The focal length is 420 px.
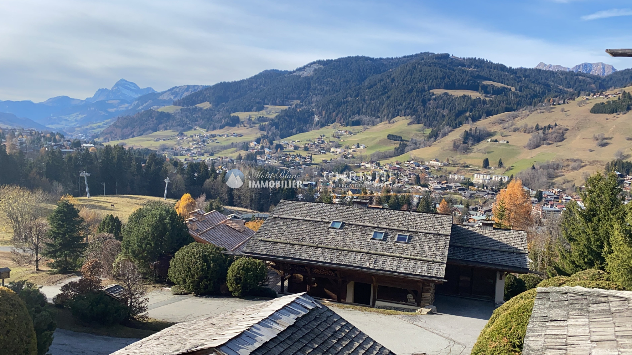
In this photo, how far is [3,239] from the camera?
43.5 metres

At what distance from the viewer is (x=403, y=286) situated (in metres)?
18.5

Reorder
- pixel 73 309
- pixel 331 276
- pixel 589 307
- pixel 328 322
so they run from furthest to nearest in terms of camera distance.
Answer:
pixel 331 276
pixel 73 309
pixel 328 322
pixel 589 307

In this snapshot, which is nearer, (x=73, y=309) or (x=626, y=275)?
(x=626, y=275)

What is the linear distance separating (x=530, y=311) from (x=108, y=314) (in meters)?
14.4

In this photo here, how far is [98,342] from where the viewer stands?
14432mm

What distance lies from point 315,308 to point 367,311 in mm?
11430

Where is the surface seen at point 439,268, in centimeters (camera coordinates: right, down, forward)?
(518, 382, 1777)

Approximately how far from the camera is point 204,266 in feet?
65.8

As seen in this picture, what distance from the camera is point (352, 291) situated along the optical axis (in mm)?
20019

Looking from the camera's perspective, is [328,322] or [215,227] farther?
[215,227]

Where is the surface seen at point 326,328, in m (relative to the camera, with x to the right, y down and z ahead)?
(0.17, 2.52, 7.07)

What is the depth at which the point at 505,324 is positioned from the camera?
27.3ft

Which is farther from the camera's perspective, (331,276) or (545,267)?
(545,267)

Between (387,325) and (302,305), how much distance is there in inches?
385

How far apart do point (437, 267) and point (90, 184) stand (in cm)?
7760

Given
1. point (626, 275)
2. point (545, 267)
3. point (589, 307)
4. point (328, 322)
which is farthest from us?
point (545, 267)

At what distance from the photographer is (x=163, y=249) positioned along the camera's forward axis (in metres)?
24.1

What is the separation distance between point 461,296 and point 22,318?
17.9 m

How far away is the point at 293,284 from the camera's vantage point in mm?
20865

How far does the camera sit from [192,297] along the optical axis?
19.9 m

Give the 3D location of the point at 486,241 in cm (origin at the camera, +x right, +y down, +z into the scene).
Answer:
(846, 321, 2110)

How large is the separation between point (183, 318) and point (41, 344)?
18.9 feet
